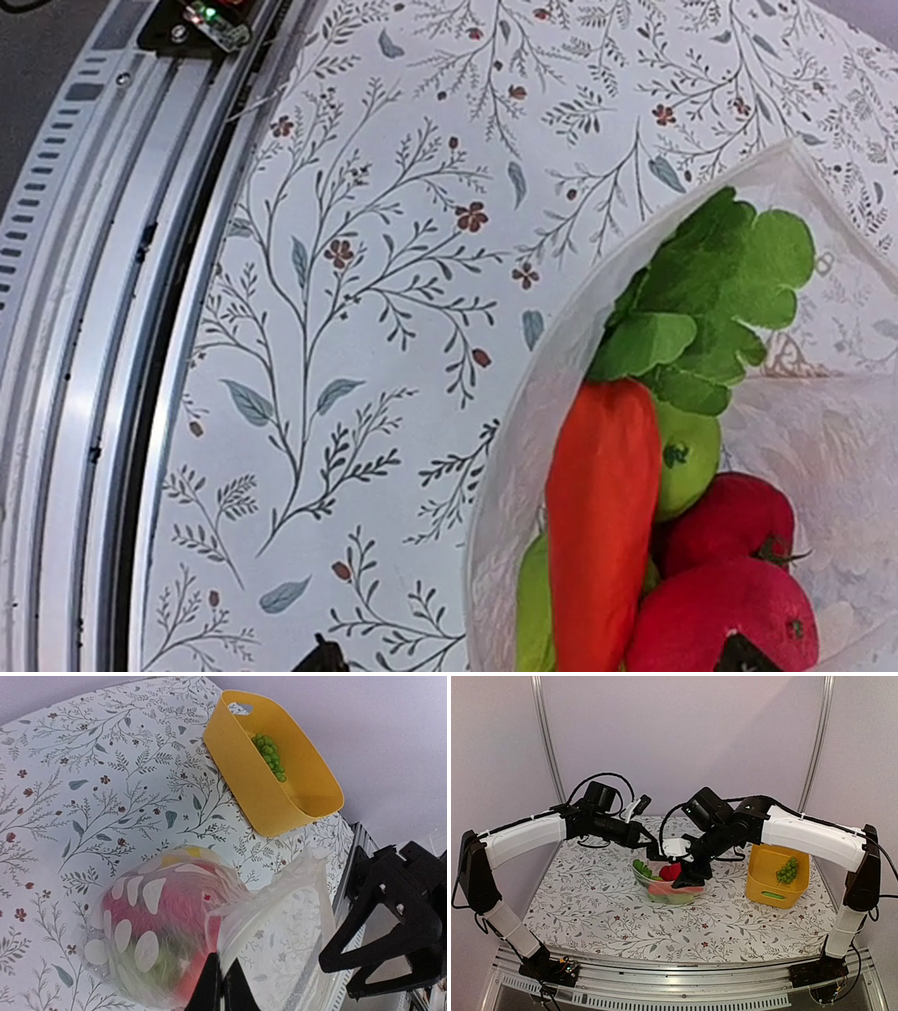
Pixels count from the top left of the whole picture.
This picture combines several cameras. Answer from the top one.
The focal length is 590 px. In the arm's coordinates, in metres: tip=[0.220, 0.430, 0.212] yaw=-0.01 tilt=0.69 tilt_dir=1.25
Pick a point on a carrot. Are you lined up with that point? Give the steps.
Carrot: pixel (604, 544)
Going straight down, the gripper lands at: (431, 553)
Gap right in the image ≈ 0.048 m
Gap up in the image ≈ 0.012 m
Image right, in the arm's axes = (cos(yaw), sin(yaw)) = (cos(-0.01), sin(-0.01)) = (1.000, -0.010)
Image up, in the arm's axes = (-sin(yaw), cos(yaw)) = (0.010, 1.000)
Move = gap right × image right + gap up × image up = 0.048 × (1.000, -0.010) + 0.012 × (0.010, 1.000) = (0.048, 0.012) m
New position = tip + move = (0.220, 0.430) + (0.048, 0.012) = (0.268, 0.442) m
Length of the move = √(0.048² + 0.012²) = 0.049 m
Lined up (within 0.02 m)? 0.049 ≥ 0.02, so no
